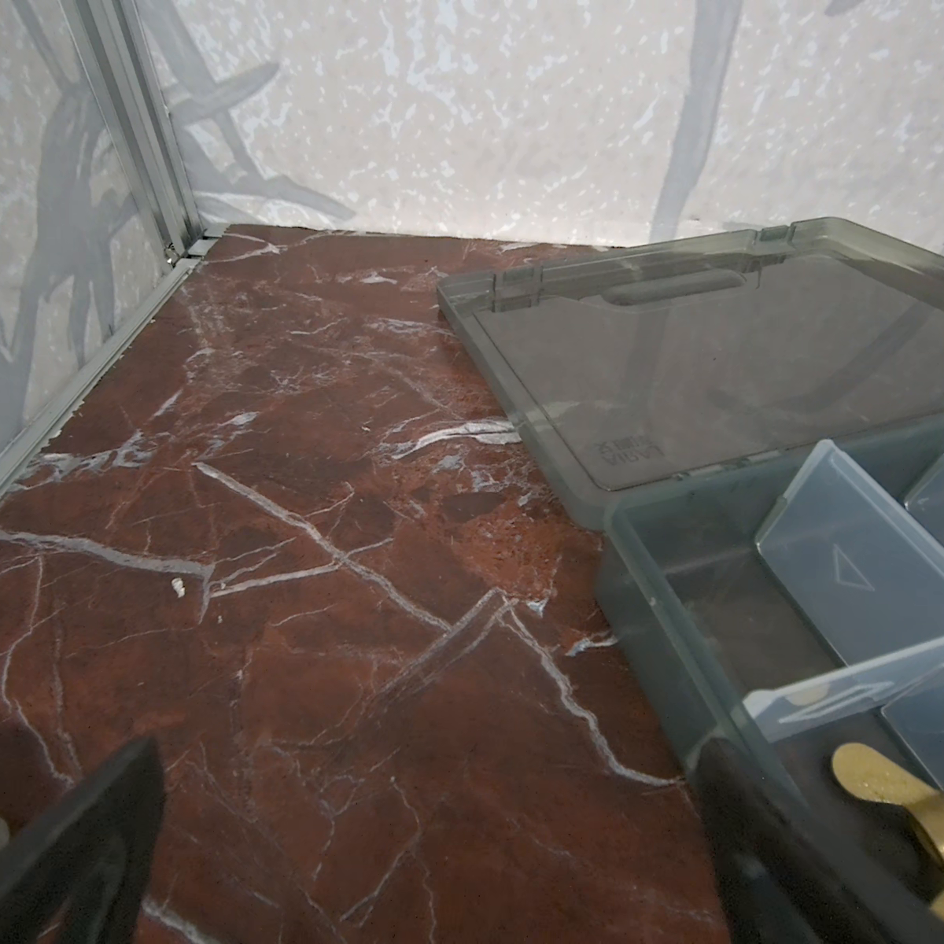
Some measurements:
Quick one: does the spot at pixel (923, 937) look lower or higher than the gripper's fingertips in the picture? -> lower
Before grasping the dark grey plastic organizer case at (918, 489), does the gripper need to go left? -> no
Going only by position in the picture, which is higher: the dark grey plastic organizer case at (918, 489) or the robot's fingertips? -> the dark grey plastic organizer case at (918, 489)
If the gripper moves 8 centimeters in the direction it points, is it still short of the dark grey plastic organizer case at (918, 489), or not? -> yes
